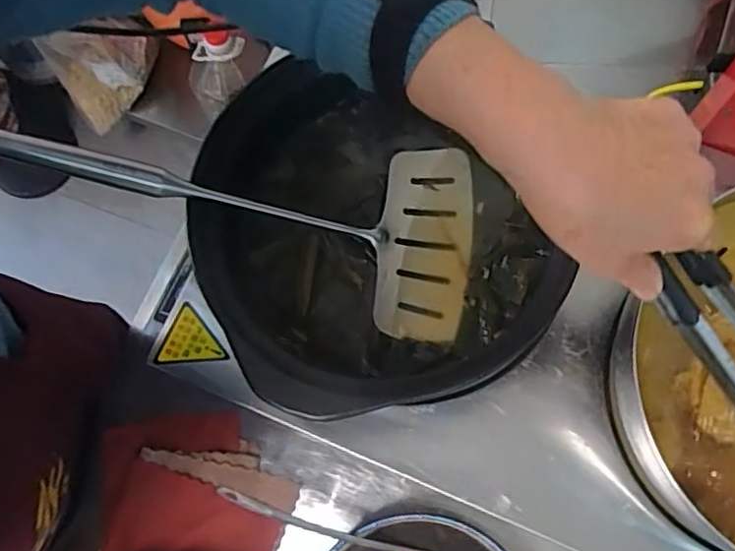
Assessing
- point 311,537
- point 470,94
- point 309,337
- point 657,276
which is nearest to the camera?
point 470,94

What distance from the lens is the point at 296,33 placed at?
0.337 meters

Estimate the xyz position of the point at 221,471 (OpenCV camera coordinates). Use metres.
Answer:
(-0.145, 0.197, 0.623)

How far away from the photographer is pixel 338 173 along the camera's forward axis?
1.756 ft

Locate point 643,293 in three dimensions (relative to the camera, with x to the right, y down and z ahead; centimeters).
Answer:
(16.2, 1.1, 35.2)

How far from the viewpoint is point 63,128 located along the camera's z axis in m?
1.620

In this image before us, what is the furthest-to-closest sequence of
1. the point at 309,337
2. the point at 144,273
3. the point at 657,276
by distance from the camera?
1. the point at 144,273
2. the point at 309,337
3. the point at 657,276

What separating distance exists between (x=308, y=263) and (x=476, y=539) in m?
0.293

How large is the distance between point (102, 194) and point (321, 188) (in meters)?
1.207

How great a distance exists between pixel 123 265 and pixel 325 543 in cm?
112.3

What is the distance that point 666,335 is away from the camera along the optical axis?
1.504 ft

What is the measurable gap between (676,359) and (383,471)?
31.1cm

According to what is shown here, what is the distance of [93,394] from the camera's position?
1.946 ft

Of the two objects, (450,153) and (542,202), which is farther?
(450,153)

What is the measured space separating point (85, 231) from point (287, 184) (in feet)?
3.909

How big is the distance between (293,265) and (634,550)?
42.3 cm

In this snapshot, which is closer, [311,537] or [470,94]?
[470,94]

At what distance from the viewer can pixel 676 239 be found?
0.981ft

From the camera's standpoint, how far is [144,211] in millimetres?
1554

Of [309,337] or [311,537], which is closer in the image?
[309,337]

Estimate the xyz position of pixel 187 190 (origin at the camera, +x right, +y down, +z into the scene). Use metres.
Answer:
(-0.127, -0.060, 0.457)

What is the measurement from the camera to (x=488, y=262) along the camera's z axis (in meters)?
0.513

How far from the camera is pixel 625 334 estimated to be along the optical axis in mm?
498
